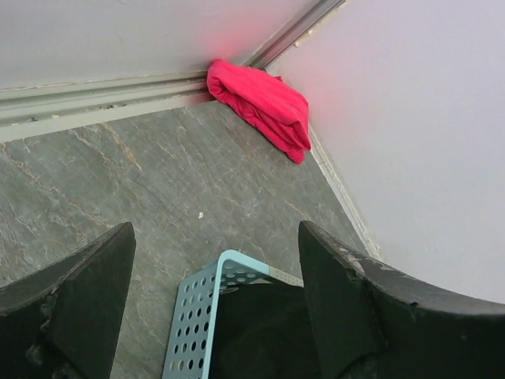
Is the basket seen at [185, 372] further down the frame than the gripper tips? yes
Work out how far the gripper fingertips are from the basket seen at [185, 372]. 0.207 m
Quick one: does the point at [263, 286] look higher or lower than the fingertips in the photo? lower
